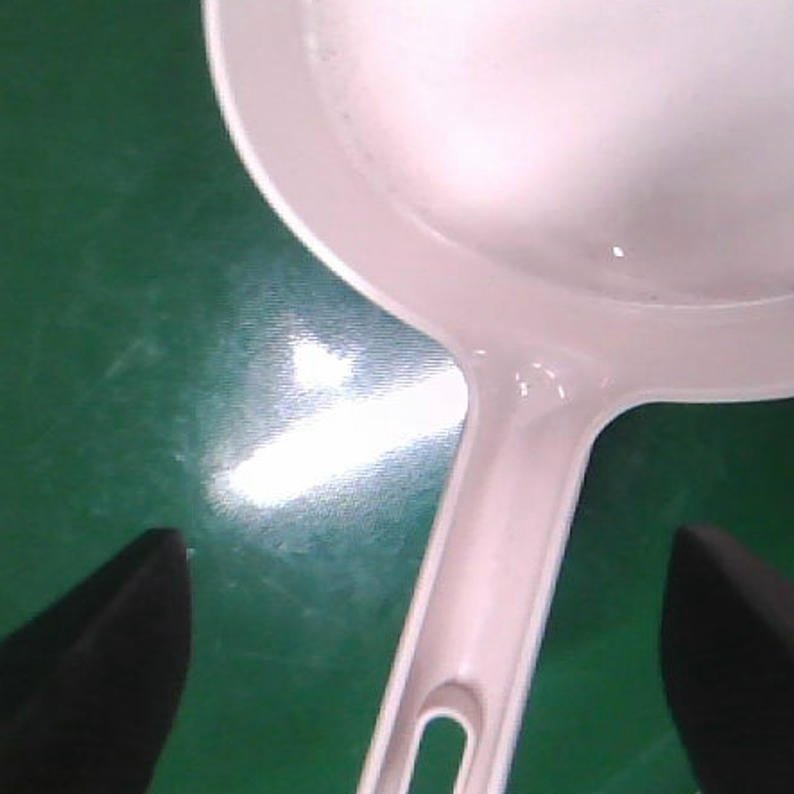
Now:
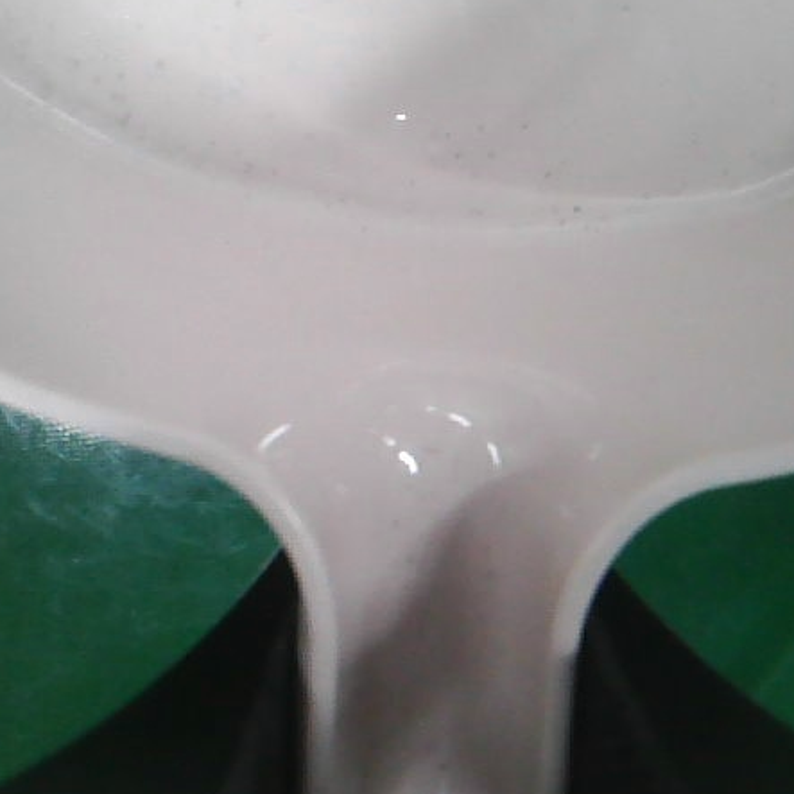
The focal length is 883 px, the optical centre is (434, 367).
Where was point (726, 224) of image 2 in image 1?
[787, 181]
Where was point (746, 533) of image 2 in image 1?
[789, 418]
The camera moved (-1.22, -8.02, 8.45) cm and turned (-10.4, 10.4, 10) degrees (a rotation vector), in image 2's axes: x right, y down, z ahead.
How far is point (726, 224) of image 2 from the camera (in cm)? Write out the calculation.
Match in image 1: (787, 181)
Lens distortion: small
Without the rotation = (787, 181) rotated by (10.4, -10.4, -10) degrees = (577, -27)
Shift in y = -27 - 224 = -251 px
Pixels from centre = -27 - 367 = -394 px
Depth = (focal length * move down - pixels from centre * move ahead) / shift = (883 * (-8.02) - (-394) * 8.45) / (-251) = (-7081.66 - (-3329.3)) / (-251) = -3752.36 / (-251) = 14.9 cm
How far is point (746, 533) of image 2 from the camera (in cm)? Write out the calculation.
Match in image 1: (789, 418)
Lens distortion: small
Without the rotation = (789, 418) rotated by (10.4, -10.4, -10) degrees = (607, 213)
Shift in y = 213 - 533 = -320 px
Pixels from centre = 213 - 367 = -154 px
Depth = (focal length * move down - pixels from centre * move ahead) / shift = (883 * (-8.02) - (-154) * 8.45) / (-320) = (-7081.66 - (-1301.3)) / (-320) = -5780.36 / (-320) = 18.1 cm
